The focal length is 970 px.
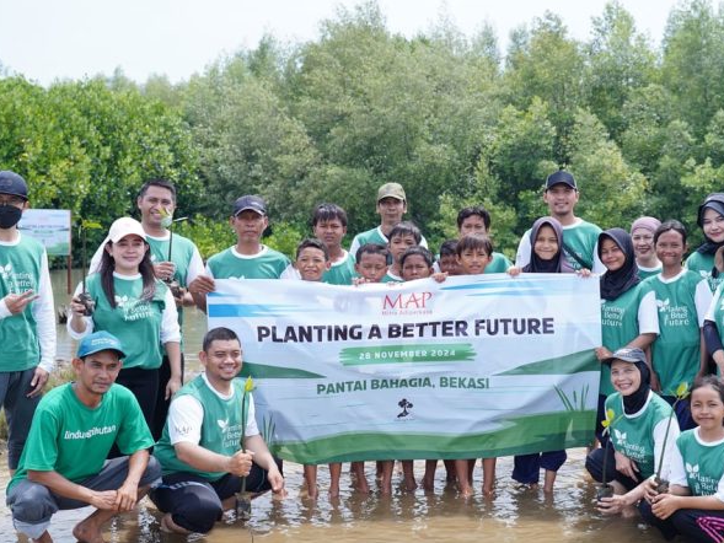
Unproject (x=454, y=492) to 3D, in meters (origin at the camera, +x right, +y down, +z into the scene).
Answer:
(0.63, 1.51, 6.58)

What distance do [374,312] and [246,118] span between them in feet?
97.3

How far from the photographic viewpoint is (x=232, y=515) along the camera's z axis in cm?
610

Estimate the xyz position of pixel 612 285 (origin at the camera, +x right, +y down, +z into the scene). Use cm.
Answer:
(166, 9, 633)

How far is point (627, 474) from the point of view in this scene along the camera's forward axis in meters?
5.72

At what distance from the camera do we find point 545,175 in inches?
1121

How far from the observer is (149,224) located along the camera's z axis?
21.2 feet

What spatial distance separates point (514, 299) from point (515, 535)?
160 cm

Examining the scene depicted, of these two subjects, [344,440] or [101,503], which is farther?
[344,440]

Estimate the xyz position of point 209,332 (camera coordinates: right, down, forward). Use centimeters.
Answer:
(-91, 37, 584)

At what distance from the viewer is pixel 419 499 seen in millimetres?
6436

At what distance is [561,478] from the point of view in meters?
6.96

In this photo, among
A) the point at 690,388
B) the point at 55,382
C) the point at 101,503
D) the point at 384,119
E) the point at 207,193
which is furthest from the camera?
the point at 207,193

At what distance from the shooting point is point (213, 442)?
18.5 feet

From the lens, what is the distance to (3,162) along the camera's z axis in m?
25.8

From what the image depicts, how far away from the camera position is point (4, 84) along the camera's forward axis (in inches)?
1124

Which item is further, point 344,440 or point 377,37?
point 377,37

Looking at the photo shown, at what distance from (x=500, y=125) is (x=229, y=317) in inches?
988

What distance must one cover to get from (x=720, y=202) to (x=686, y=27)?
28709 millimetres

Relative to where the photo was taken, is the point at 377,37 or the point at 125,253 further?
the point at 377,37

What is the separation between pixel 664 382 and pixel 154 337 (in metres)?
3.23

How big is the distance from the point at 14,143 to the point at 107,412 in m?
22.7

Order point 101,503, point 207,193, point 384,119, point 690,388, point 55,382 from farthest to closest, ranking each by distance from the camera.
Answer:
point 207,193 > point 384,119 > point 55,382 > point 690,388 > point 101,503
